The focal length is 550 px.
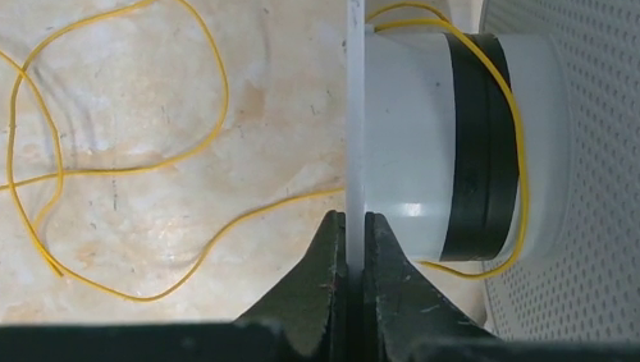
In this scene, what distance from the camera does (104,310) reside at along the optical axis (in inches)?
11.83

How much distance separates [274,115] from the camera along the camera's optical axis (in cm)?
29.0

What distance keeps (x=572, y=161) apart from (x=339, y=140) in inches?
6.41

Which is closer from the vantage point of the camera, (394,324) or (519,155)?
(394,324)

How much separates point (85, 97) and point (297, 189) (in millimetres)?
115

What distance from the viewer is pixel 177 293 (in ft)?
1.000

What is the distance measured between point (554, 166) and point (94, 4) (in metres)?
0.220

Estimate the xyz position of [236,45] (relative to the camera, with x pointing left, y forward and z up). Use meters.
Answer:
(0.042, 0.278, 0.068)

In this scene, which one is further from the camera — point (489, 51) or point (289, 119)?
point (289, 119)

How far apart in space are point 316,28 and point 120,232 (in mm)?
145

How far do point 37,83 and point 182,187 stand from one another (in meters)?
0.083

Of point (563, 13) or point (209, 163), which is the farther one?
point (209, 163)

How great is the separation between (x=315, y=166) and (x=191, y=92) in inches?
2.95

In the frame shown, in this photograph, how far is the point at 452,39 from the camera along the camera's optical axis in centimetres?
17.0

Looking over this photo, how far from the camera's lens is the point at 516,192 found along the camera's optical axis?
0.525ft

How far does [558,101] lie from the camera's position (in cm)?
15.2

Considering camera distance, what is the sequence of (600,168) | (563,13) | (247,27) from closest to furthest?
(600,168) → (563,13) → (247,27)

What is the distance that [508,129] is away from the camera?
0.156m

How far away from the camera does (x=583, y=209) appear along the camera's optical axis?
141 millimetres

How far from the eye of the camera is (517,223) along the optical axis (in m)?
0.164

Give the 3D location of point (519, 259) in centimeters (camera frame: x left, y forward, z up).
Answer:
(-6.3, 17.3, -2.5)

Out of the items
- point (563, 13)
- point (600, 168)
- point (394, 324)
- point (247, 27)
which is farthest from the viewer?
point (247, 27)

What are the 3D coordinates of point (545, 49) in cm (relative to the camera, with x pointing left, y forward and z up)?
(-6.8, 16.0, 4.0)
